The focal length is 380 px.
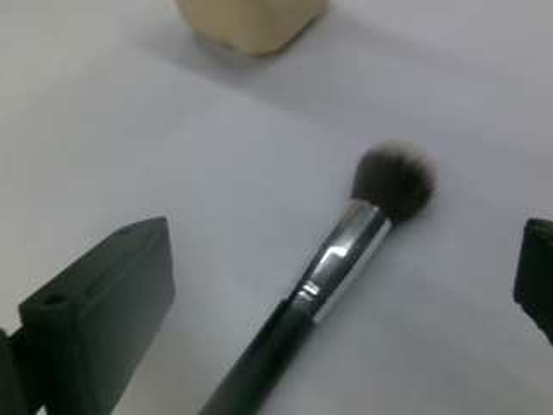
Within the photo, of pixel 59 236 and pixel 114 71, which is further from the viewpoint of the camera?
pixel 114 71

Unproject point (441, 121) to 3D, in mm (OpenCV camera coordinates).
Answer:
(87, -45, 189)

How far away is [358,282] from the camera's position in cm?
15.7

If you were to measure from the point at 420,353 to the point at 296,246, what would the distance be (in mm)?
67

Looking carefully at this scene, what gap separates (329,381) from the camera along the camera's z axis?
14.0 centimetres

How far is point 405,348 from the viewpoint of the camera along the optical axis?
0.461 feet

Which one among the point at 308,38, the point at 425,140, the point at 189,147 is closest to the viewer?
the point at 425,140

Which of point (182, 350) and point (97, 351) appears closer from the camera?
point (97, 351)

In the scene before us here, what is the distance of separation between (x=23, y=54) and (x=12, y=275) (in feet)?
0.565

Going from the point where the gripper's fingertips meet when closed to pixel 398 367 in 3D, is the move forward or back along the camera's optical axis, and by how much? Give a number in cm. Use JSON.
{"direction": "forward", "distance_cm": 2.7}

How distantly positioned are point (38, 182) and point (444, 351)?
0.218 metres

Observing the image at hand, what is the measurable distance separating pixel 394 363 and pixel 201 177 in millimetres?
126

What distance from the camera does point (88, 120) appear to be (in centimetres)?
23.2

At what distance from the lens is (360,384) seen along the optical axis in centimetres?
13.8

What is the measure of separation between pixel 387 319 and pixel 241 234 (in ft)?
0.247

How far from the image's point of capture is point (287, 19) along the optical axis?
219 mm

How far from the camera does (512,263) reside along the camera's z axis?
0.148 metres

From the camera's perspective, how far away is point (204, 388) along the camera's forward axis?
147 millimetres

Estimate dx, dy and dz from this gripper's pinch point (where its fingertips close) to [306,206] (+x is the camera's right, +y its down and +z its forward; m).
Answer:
(-0.004, -0.007, 0.068)

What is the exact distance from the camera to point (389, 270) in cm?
15.6

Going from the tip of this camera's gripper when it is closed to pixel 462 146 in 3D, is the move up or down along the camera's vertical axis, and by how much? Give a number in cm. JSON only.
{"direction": "up", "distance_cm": 3.7}

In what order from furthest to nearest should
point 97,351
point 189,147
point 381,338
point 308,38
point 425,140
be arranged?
point 308,38 > point 189,147 > point 425,140 > point 381,338 > point 97,351

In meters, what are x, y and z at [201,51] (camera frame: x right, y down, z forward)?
(-0.048, -0.101, 0.248)

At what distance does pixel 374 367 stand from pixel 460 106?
140mm

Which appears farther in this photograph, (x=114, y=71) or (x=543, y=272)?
(x=114, y=71)

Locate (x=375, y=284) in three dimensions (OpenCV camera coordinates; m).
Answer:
(0.042, 0.032, 0.155)

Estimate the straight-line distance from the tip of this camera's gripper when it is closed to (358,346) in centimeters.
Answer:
6.0
